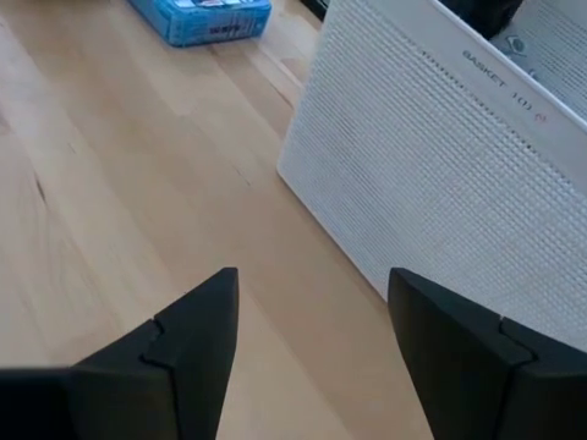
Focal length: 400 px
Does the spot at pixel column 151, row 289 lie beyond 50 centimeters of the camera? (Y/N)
N
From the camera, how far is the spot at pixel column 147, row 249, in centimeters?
31.2 centimeters
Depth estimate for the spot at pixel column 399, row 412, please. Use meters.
0.311 meters
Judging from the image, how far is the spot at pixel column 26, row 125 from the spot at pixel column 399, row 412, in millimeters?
392 millimeters
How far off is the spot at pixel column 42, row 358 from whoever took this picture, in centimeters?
24.5 centimeters
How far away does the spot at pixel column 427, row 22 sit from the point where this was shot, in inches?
8.9 inches
